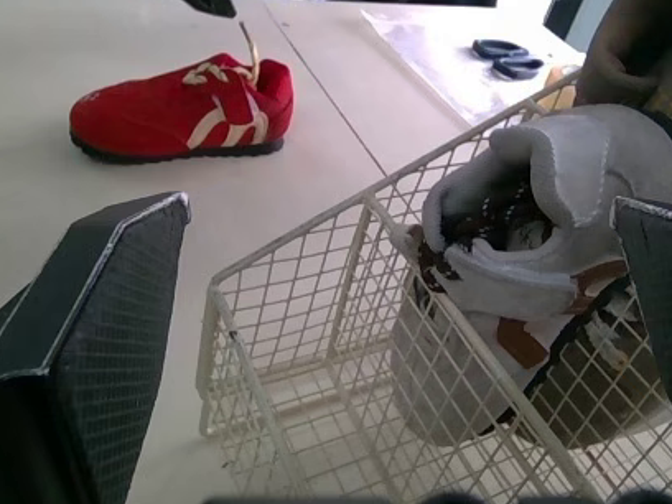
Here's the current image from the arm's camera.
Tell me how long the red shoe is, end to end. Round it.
Approx. 6 in
